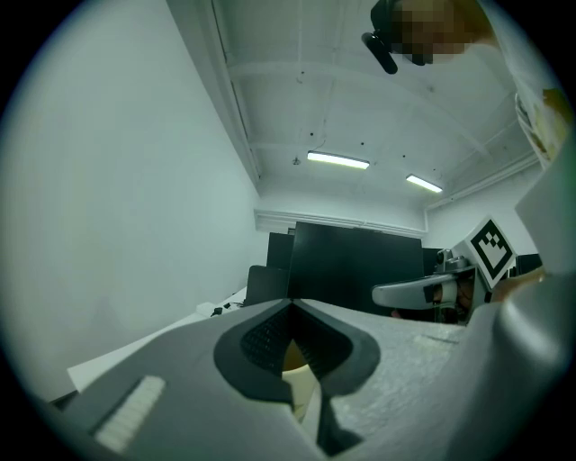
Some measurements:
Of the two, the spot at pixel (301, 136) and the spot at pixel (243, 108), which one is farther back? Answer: spot at pixel (301, 136)
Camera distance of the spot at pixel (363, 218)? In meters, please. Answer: 3.11
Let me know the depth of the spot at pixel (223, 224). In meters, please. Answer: 1.78
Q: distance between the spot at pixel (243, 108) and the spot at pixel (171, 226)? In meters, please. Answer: 2.37
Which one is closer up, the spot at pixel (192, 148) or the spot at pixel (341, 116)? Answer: spot at pixel (192, 148)
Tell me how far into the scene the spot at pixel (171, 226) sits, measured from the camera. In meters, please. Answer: 0.90
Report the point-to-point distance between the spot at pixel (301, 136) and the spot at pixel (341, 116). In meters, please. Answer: 0.84
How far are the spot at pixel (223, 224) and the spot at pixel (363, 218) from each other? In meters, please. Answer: 3.06
